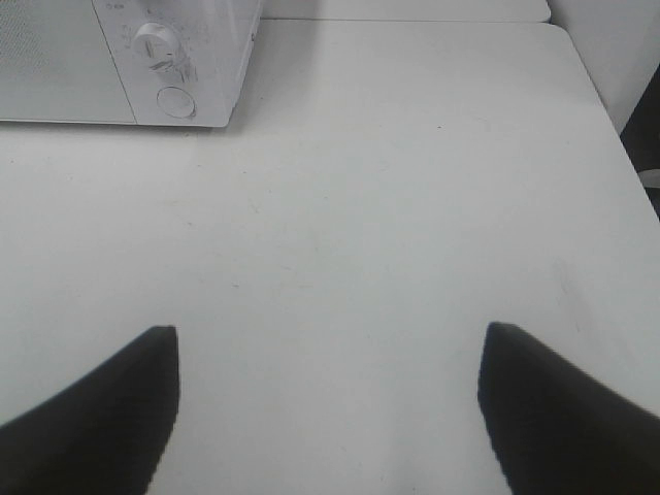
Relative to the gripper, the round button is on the left.
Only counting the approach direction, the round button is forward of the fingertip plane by 16.2 inches.
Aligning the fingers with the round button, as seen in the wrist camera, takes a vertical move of 0.3 inches up.
